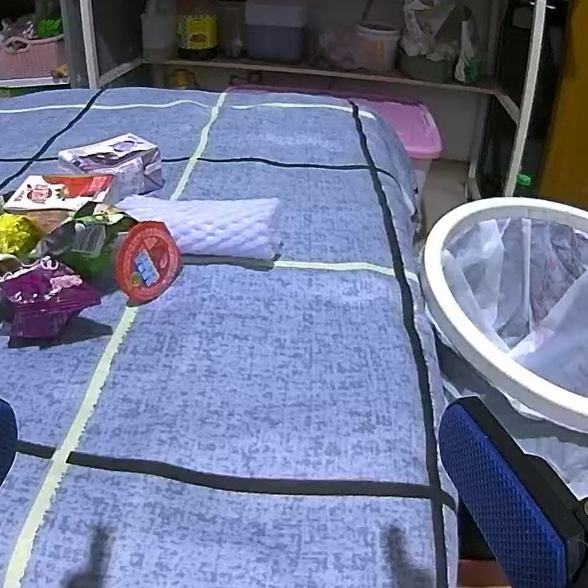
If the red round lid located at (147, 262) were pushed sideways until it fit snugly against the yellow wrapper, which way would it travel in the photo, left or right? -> left
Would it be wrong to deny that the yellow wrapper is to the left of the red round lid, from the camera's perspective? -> yes
